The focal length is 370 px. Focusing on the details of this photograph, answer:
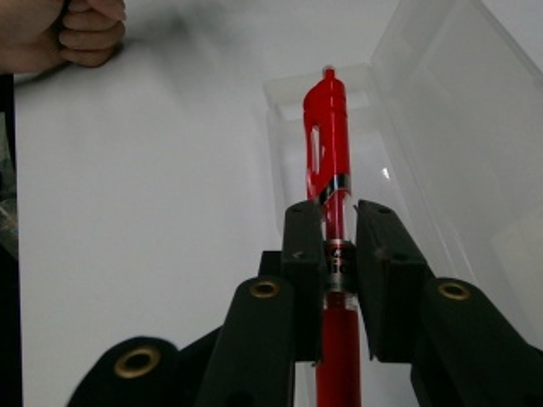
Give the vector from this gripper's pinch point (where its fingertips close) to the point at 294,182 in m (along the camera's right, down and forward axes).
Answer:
(-0.003, -0.019, 0.110)

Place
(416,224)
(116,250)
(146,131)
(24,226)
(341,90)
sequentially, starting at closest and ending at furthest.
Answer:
1. (341,90)
2. (416,224)
3. (116,250)
4. (24,226)
5. (146,131)

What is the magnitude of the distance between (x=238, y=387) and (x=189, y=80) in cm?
28.5

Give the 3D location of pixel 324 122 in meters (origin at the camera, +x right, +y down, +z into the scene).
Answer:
(0.018, -0.027, 0.122)

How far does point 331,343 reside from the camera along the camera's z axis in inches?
3.37

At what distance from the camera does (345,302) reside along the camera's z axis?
88mm

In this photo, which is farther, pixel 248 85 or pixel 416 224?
pixel 248 85

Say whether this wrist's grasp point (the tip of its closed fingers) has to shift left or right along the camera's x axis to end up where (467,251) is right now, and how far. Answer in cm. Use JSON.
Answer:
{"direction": "right", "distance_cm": 7.9}

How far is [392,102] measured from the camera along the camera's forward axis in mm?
242

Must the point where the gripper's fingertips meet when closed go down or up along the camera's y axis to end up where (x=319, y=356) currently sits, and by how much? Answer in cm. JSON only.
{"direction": "down", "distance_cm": 2.6}

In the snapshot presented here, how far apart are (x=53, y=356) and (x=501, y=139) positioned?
0.880 ft

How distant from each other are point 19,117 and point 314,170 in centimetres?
29.5

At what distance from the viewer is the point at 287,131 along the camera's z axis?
0.807 ft

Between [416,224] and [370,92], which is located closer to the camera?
[416,224]

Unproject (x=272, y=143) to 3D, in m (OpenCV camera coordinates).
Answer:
(0.001, -0.039, 0.237)

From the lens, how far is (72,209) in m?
0.243

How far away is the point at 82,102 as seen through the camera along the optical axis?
0.308 m

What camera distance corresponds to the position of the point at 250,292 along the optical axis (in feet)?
0.225

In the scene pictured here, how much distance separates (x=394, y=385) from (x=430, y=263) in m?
0.059

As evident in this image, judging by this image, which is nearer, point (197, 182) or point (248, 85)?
point (197, 182)

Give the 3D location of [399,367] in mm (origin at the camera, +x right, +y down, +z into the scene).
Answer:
(55, 70, 153)

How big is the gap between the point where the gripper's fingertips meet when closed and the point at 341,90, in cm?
5.2

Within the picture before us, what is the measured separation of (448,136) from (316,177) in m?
0.140

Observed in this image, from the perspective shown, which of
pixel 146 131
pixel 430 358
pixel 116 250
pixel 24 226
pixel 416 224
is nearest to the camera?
pixel 430 358

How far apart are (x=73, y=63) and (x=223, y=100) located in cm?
16.7

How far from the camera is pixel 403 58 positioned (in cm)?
26.6

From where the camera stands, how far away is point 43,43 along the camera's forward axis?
1.023 feet
